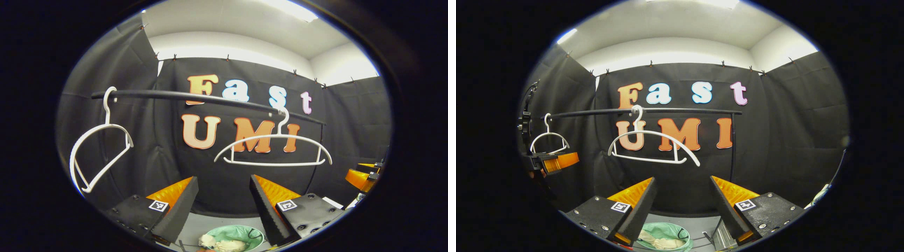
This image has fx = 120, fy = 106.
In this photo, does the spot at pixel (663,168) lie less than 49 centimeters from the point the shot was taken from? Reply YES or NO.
NO

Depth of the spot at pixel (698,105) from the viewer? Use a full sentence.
Along the camera's viewing axis, the spot at pixel (698,105) is 101.8 centimeters out.

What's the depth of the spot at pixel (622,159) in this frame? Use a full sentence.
The camera is separated from the spot at pixel (622,159) by 94.9 centimeters.

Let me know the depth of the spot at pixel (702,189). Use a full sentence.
Measured from the camera, the spot at pixel (702,189) is 93.1 centimeters away.

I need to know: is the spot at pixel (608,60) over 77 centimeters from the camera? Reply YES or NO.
YES

